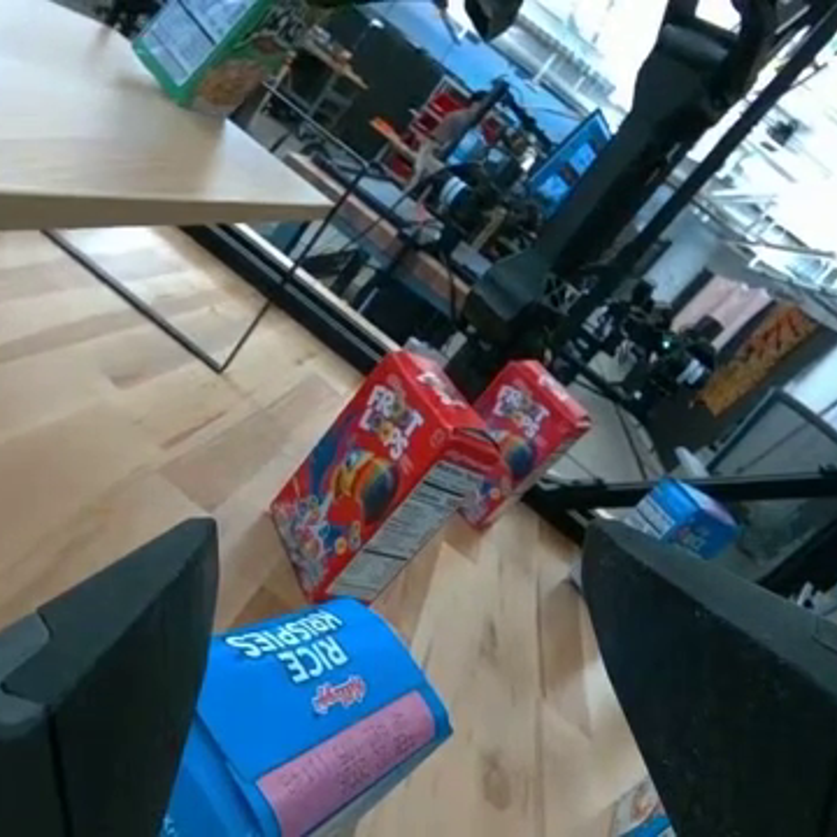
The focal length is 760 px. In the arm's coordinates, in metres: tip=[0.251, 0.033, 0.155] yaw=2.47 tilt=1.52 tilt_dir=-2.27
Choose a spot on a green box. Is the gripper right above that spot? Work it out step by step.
Green box: at (215, 45)
Going straight down, the gripper lands at: (241, 752)
Offset right in the picture ≈ -0.119 m
Offset up in the picture ≈ 0.369 m
Picture right, in the arm's axes = (cos(yaw), sin(yaw)) = (cos(2.47), sin(2.47)) = (-0.783, 0.622)
Picture up, in the arm's axes = (-sin(yaw), cos(yaw)) = (-0.622, -0.783)
Move = offset right * picture right + offset up * picture up = -0.119 * (-0.783, 0.622) + 0.369 * (-0.622, -0.783) = (-0.136, -0.363) m
Goal = tip + move = (0.251, 0.033) + (-0.136, -0.363) = (0.115, -0.330) m
Distance to move = sqrt((-0.136)^2 + (-0.363)^2) = 0.388 m
Lined up (within 0.02 m)? 0.388 >= 0.02, so no
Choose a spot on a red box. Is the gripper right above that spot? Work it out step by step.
Red box: at (387, 477)
Going straight down, the gripper lands at: (241, 752)
Offset right in the picture ≈ 0.073 m
Offset up in the picture ≈ 0.244 m
Picture right, in the arm's axes = (cos(yaw), sin(yaw)) = (cos(2.47), sin(2.47)) = (-0.783, 0.622)
Picture up, in the arm's axes = (-sin(yaw), cos(yaw)) = (-0.622, -0.783)
Move = offset right * picture right + offset up * picture up = 0.073 * (-0.783, 0.622) + 0.244 * (-0.622, -0.783) = (-0.209, -0.146) m
Goal = tip + move = (0.251, 0.033) + (-0.209, -0.146) = (0.042, -0.113) m
Distance to move = sqrt((-0.209)^2 + (-0.146)^2) = 0.255 m
Lined up (within 0.02 m)? 0.255 >= 0.02, so no
